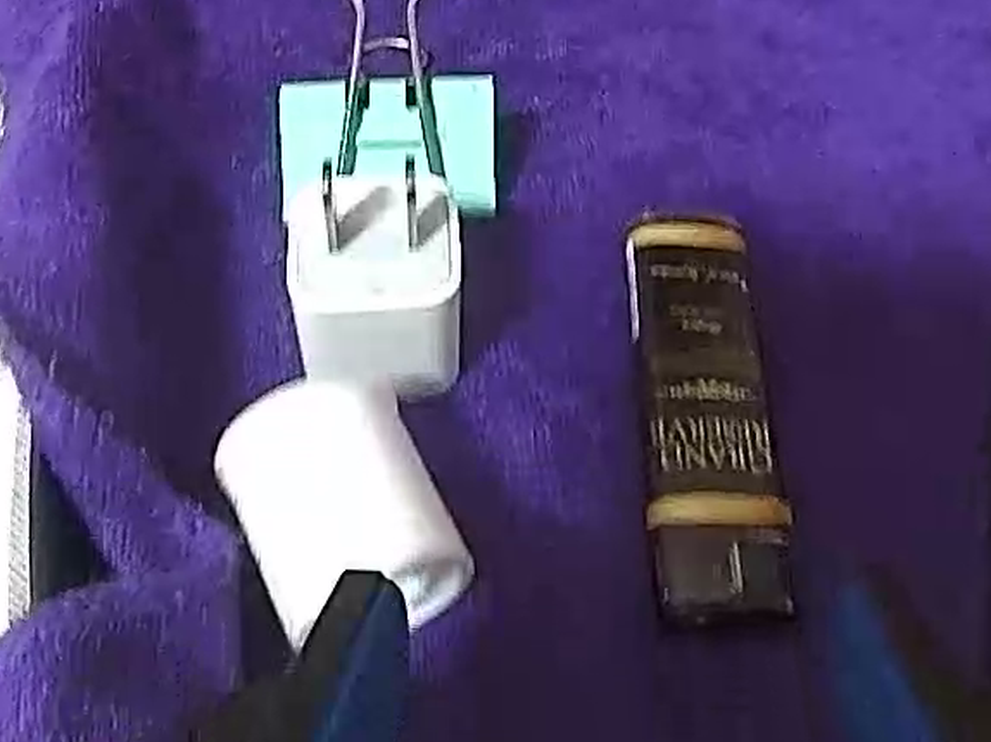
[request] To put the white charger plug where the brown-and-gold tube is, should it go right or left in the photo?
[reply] right
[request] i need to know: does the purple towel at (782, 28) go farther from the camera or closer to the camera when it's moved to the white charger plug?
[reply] closer
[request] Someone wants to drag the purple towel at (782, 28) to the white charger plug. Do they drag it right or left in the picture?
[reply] left
